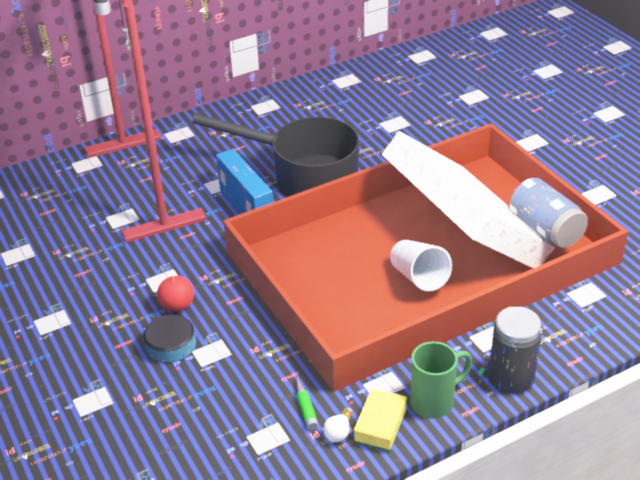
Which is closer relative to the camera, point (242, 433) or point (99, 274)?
point (242, 433)

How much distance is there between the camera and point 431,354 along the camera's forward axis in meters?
1.591

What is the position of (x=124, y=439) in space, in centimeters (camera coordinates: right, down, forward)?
(-30.1, 30.7, 157.5)

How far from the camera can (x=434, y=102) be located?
7.465 feet

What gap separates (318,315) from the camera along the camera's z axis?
5.794 feet

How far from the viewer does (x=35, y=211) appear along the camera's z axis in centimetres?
201.5

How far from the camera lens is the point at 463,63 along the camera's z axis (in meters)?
2.400

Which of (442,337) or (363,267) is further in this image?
(363,267)

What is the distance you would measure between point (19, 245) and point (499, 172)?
0.950 m

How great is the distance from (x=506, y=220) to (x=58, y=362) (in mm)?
785

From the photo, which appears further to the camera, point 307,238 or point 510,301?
point 307,238

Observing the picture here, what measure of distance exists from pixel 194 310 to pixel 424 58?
96.1cm

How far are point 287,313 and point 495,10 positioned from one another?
47.91 inches

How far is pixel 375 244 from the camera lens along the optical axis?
1.906 metres

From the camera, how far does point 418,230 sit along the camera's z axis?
1.933 m

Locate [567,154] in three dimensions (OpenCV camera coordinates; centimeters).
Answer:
(51.0, -17.6, 211.1)

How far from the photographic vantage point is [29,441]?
5.174ft

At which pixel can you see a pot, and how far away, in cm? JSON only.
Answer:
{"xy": [302, 149], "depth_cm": 211.1}

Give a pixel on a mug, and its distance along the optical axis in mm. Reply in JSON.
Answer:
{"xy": [437, 387], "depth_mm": 1542}
